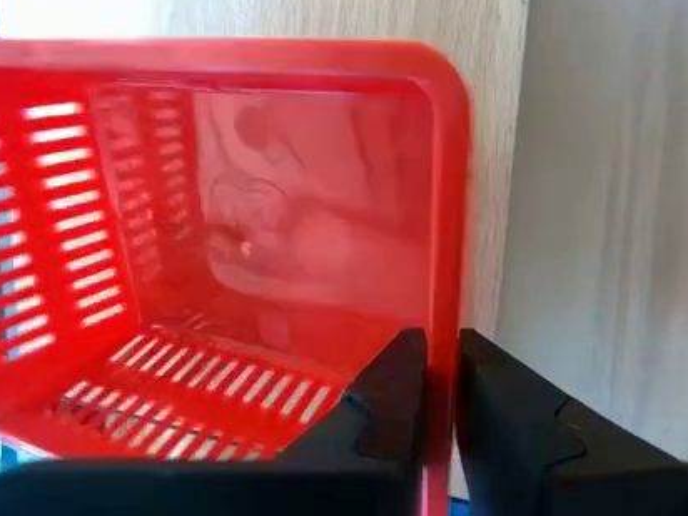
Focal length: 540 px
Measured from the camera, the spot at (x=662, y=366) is 17.9 cm away.
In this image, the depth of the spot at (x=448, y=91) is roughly 7.2 cm.
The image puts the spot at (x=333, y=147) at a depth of 16.1 cm.
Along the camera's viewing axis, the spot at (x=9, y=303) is 16.6 cm out.
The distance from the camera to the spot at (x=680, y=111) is 16.4 cm.
